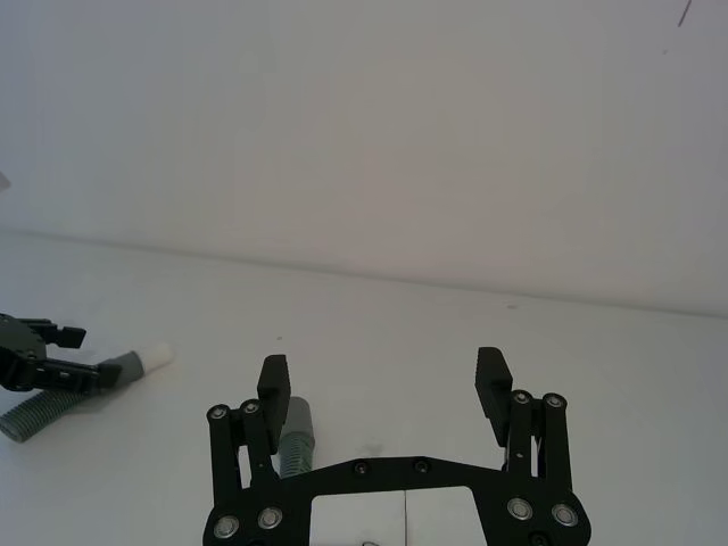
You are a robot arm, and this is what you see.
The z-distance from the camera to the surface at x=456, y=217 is 0.560 m.
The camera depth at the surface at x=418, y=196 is 0.555 m.
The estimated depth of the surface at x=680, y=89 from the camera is 0.455 m.
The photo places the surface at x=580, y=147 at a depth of 0.496 m.
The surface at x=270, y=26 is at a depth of 0.487 m.
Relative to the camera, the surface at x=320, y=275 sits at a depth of 0.568 m.
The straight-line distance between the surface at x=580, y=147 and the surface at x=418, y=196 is 0.191 m.
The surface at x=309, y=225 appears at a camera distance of 0.602 m.
